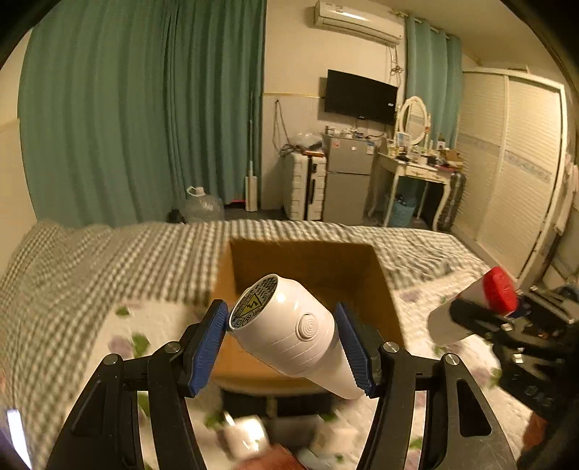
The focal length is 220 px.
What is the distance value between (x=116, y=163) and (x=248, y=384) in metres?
1.453

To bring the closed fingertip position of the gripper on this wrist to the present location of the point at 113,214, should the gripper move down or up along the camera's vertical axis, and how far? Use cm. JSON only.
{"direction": "up", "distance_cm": 23.2}

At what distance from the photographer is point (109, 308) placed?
0.286m

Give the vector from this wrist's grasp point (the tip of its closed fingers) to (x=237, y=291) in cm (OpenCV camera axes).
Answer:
(-7.3, 3.8, 23.2)

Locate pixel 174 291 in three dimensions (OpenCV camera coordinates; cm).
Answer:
(-18.7, 7.8, 35.6)

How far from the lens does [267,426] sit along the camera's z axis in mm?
215

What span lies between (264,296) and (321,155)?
67.89 inches

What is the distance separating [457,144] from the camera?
5.780 feet

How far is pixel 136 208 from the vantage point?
4.423 feet

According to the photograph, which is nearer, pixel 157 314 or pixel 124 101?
pixel 157 314

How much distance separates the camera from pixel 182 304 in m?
0.338

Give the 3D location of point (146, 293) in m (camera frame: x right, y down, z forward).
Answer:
(-0.239, 0.081, 0.337)

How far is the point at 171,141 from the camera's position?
1.761 m

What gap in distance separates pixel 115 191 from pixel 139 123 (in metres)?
0.603

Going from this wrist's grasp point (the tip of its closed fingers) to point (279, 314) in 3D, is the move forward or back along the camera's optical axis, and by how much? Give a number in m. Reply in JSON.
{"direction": "back", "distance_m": 0.040}

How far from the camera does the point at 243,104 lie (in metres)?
1.726

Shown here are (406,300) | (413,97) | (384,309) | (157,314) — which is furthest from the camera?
(413,97)

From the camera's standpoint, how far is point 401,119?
169.4 centimetres

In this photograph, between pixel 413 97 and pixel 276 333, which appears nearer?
pixel 276 333

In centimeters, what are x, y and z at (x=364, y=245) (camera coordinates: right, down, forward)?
(12.6, -0.3, 31.8)

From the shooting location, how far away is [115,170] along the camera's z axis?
1.030 metres

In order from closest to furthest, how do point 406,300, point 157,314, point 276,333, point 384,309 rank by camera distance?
1. point 276,333
2. point 384,309
3. point 157,314
4. point 406,300

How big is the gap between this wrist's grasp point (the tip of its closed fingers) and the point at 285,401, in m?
0.199

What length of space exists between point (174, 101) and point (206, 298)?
6.869ft

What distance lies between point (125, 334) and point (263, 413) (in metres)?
0.237

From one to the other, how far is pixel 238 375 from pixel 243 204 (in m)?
2.220

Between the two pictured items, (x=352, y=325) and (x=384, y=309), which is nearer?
(x=352, y=325)
